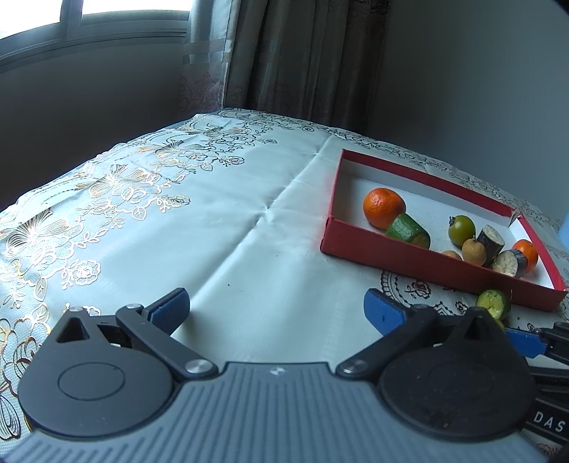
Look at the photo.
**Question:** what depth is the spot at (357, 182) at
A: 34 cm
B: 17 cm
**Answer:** A: 34 cm

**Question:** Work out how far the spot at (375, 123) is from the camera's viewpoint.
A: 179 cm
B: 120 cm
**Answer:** B: 120 cm

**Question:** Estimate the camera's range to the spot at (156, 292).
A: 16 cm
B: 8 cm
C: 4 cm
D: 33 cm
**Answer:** A: 16 cm

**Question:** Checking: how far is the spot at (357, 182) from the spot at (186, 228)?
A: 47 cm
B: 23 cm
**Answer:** B: 23 cm

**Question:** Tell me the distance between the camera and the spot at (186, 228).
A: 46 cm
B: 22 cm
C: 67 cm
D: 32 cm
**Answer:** B: 22 cm

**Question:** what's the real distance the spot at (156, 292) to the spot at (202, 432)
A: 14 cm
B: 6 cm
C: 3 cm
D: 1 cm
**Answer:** A: 14 cm

